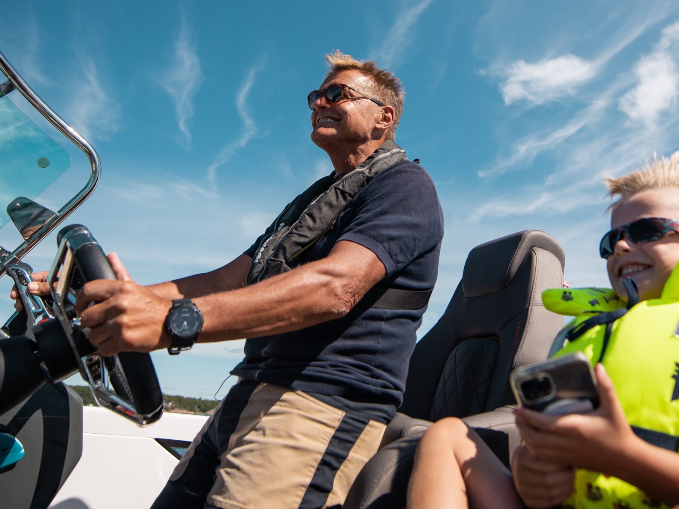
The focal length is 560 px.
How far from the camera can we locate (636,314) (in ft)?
3.81

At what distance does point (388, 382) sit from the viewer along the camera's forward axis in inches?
58.8

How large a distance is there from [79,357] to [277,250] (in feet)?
2.43

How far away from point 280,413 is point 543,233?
1659 millimetres

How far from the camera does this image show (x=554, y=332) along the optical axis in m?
2.22

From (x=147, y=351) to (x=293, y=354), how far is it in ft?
1.70

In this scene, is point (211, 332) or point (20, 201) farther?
point (20, 201)

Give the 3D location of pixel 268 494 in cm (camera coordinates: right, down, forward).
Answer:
(-16, 54, 126)

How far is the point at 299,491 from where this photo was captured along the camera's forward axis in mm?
1298

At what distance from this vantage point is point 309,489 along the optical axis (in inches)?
51.6

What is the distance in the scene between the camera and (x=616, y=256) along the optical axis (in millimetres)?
1360

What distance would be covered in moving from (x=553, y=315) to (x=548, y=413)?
149 centimetres

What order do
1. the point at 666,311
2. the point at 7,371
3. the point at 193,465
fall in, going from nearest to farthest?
1. the point at 7,371
2. the point at 666,311
3. the point at 193,465

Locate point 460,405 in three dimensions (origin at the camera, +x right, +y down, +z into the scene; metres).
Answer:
(0.52, 0.65, 2.38)

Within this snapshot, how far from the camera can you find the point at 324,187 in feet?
6.59

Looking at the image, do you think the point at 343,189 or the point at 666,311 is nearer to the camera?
the point at 666,311

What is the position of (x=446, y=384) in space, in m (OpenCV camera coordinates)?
(0.49, 0.60, 2.54)

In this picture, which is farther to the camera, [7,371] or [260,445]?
[260,445]

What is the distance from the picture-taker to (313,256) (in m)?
1.64

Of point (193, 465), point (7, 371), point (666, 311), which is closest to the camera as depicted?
point (7, 371)

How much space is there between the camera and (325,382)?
4.59 feet

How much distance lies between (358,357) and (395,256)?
28cm

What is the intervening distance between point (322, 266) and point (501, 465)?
0.57 metres
